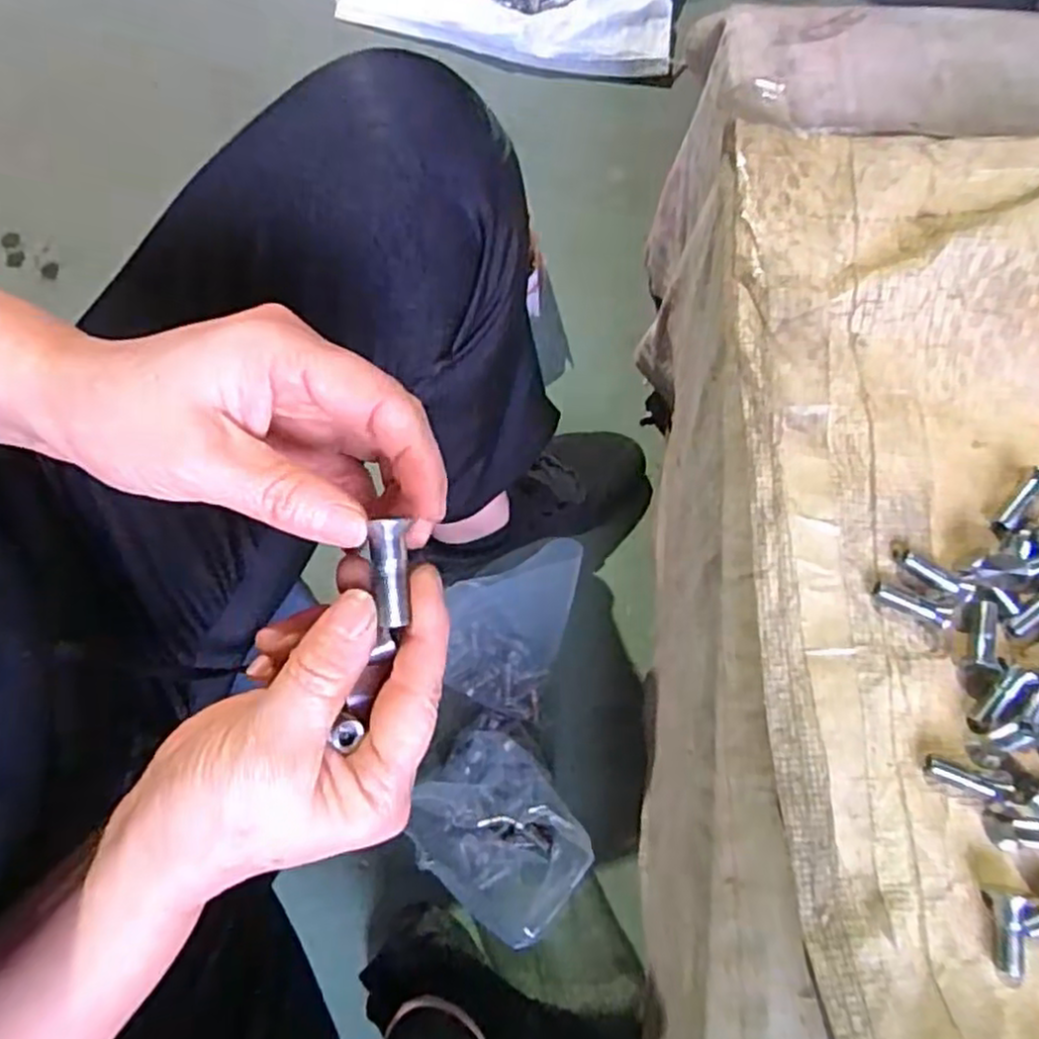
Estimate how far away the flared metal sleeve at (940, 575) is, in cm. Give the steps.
Endpoints: (898, 556), (972, 596)
Physical size ≈ 4.2 cm
Size in pixels = √((972 - 898)² + (596 - 556)²) = 84 px
Focal length ≈ 720 px
Depth = focal length · physical size / size in pixels = 720 · 4.2 / 84 = 36.0 cm
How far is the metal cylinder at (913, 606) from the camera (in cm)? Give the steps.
Endpoints: (873, 590), (954, 622)
Physical size ≈ 4.4 cm
Size in pixels = √((954 - 873)² + (622 - 590)²) = 87 px
Depth = focal length · physical size / size in pixels = 720 · 4.4 / 87 = 36.4 cm
